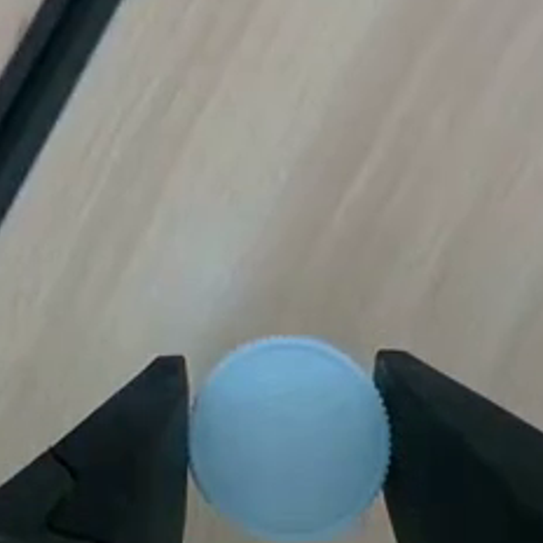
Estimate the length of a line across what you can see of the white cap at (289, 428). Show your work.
Real size ≈ 2.6 cm
Edge pixels: (289, 338), (289, 541)
Apparent size = 541 − 338 = 203 px
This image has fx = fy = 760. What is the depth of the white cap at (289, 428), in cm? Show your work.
Depth = focal length × real size / apparent size = 760 × 2.6 / 203 = 9.7 cm
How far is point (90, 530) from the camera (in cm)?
6.0
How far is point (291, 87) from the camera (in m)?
0.166
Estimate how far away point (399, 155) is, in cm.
16.3
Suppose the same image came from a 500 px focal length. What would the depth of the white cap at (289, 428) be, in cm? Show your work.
Depth = focal length × real size / apparent size = 500 × 2.6 / 203 = 6.4 cm
